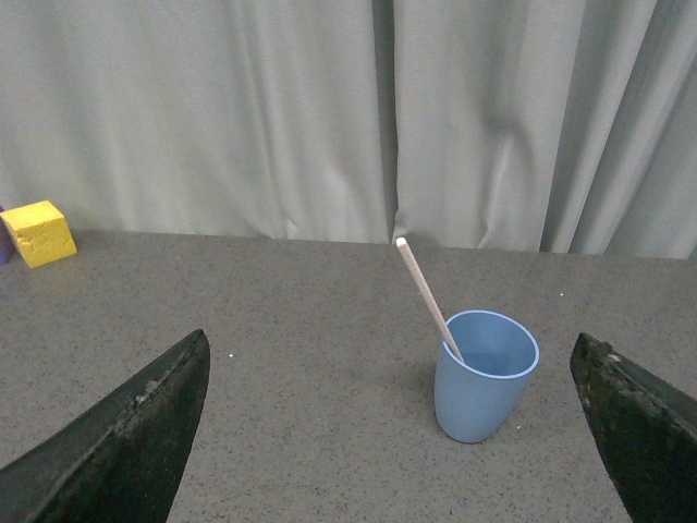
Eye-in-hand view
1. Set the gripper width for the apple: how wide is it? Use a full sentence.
I can't answer that: there isn't an apple in the photo.
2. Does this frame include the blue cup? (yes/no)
yes
